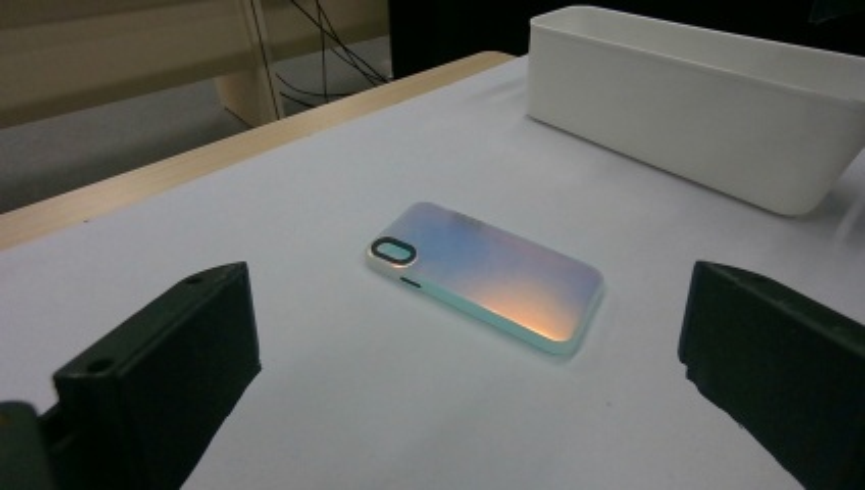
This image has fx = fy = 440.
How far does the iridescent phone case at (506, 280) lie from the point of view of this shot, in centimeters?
Roughly 28.5 cm

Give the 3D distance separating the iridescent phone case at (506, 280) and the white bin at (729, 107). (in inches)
Roughly 8.4 in

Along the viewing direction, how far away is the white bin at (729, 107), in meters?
Roughly 0.323 m

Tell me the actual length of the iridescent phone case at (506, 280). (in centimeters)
Roughly 14.8 cm

